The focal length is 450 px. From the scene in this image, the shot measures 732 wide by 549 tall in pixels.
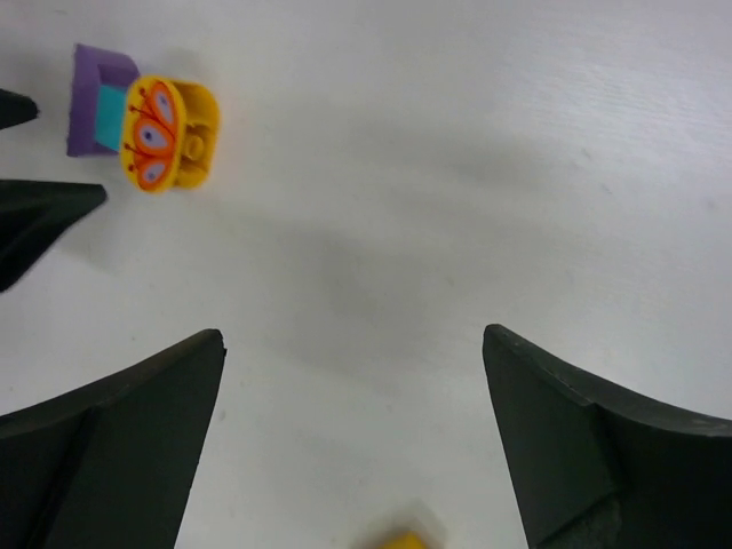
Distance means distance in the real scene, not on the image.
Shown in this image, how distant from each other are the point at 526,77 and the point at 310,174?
0.392 ft

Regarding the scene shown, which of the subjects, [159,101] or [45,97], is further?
[45,97]

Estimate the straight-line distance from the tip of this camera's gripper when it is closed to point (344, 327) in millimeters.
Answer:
124

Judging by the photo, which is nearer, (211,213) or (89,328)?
(211,213)

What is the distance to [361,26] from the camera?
0.729 feet

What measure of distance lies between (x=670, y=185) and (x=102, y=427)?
0.756 ft

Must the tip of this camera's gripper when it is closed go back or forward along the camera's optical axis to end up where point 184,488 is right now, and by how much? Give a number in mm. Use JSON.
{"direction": "back", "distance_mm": 33}

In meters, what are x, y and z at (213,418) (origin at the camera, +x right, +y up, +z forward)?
(-0.112, -0.102, 0.326)

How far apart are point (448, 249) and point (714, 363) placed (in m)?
0.14

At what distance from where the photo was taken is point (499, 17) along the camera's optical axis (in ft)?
0.67

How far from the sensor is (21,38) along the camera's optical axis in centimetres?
28.5

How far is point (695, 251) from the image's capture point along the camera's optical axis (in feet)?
0.67

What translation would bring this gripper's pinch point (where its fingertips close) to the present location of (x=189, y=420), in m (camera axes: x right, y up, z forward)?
(-0.042, -0.019, -0.030)

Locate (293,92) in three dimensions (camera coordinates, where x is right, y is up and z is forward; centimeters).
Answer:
(-4.0, 10.0, 24.2)

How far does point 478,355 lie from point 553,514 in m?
0.16

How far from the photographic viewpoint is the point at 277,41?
237 mm

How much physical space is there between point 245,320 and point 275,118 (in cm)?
12.7

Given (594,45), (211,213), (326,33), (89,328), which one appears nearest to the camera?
(594,45)

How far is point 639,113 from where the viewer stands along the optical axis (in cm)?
19.7

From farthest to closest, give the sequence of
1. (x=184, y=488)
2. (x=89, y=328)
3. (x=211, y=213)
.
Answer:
(x=89, y=328), (x=211, y=213), (x=184, y=488)

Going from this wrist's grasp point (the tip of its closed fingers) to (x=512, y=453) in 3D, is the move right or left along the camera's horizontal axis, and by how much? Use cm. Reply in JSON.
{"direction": "right", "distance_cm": 4.4}

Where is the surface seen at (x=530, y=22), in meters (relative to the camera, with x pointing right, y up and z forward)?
(0.072, 0.114, 0.200)

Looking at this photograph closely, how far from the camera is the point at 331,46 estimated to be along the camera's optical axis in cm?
22.9

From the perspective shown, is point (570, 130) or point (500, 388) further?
point (570, 130)

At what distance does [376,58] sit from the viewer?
0.736 feet

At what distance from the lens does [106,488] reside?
0.08 m

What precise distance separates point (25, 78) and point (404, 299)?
0.937ft
